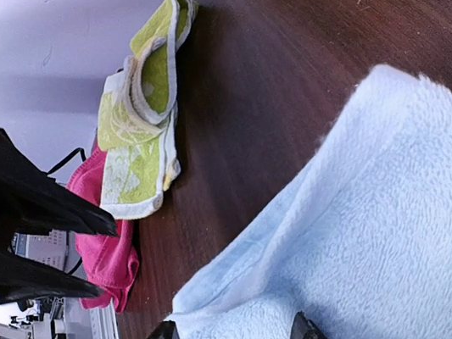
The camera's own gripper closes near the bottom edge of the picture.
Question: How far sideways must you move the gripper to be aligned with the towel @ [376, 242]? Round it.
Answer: 2 inches to the right

